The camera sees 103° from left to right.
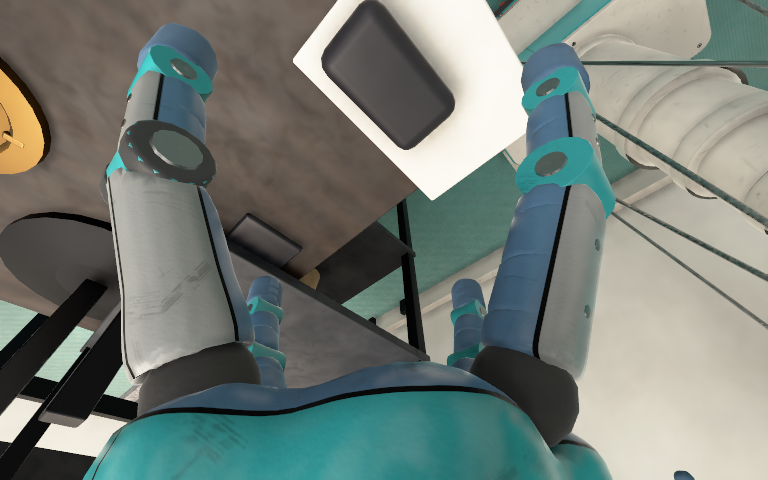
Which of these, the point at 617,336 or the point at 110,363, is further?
the point at 617,336

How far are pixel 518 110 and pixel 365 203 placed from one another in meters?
0.167

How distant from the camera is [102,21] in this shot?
0.221m

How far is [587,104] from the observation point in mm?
70

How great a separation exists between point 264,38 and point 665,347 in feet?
3.806

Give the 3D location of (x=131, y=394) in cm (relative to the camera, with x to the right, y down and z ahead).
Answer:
(-103.3, 63.2, 124.9)

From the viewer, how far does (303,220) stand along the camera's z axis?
1.124ft

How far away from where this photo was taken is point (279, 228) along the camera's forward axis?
34.9cm

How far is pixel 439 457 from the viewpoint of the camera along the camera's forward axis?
1.10 inches

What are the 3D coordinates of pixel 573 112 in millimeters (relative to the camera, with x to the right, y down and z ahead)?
(41, -28, 67)

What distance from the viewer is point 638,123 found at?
1.662 feet

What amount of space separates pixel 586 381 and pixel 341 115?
1.078m

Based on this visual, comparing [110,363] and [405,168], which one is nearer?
[110,363]

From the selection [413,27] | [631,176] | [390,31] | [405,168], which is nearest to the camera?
[390,31]

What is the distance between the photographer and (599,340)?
3.171ft

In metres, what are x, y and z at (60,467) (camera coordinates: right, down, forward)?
(-0.568, 0.399, 0.536)

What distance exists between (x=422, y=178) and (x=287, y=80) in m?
0.147

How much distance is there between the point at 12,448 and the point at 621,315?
1333mm

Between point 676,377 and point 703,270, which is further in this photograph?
point 703,270

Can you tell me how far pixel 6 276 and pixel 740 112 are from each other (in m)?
0.957

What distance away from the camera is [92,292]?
1.196 feet

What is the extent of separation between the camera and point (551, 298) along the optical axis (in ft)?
0.155

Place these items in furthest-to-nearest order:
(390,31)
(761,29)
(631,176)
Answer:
1. (631,176)
2. (761,29)
3. (390,31)
